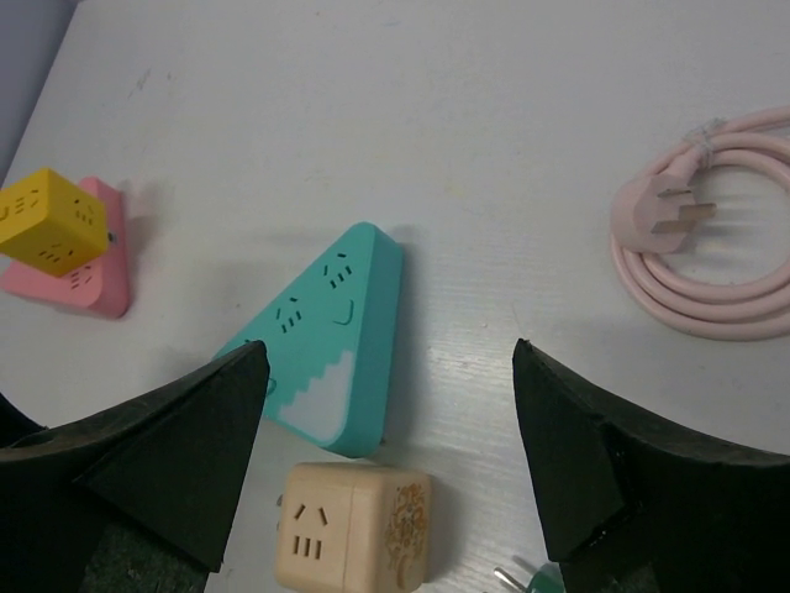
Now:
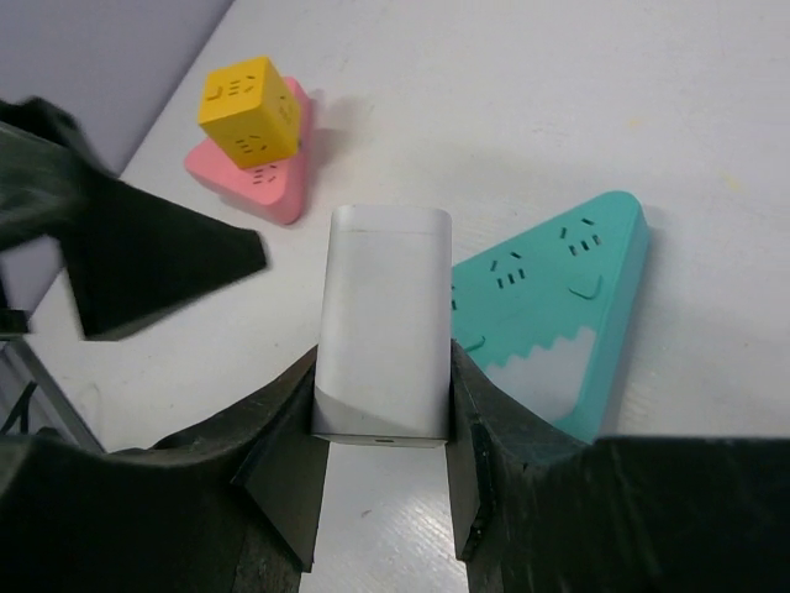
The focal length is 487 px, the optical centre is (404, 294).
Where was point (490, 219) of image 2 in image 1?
[284, 268]
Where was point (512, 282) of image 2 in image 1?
[292, 324]
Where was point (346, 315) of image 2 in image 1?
moved
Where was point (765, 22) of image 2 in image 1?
[454, 53]
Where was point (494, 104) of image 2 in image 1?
[271, 162]
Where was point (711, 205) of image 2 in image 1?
[443, 213]
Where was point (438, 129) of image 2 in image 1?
[231, 195]
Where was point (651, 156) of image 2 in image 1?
[394, 181]
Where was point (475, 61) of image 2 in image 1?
[251, 126]
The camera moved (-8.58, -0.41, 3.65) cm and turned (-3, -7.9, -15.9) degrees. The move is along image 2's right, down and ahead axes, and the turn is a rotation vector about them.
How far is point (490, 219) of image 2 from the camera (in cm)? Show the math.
Same point in image 1: (284, 268)
Lens distortion: small
Corrected for the turn = (284, 268) rotated by (3, 7.9, 15.9) degrees = (367, 221)
Shift in x = 367 - 490 = -123 px
Pixels from centre = 367 - 404 = -37 px
Depth = (focal length * move right - pixels from centre * move ahead) / shift = (487 * (-8.58) - (-37) * 3.65) / (-123) = (-4178.46 - (-135.05)) / (-123) = -4043.41 / (-123) = 32.9 cm
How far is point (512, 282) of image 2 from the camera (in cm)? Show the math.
Same point in image 1: (292, 324)
Lens distortion: small
Corrected for the turn = (292, 324) rotated by (3, 7.9, 15.9) degrees = (360, 276)
Shift in x = 360 - 512 = -152 px
Pixels from centre = 360 - 404 = -44 px
Depth = (focal length * move right - pixels from centre * move ahead) / shift = (487 * (-8.58) - (-44) * 3.65) / (-152) = (-4178.46 - (-160.6)) / (-152) = -4017.86 / (-152) = 26.4 cm
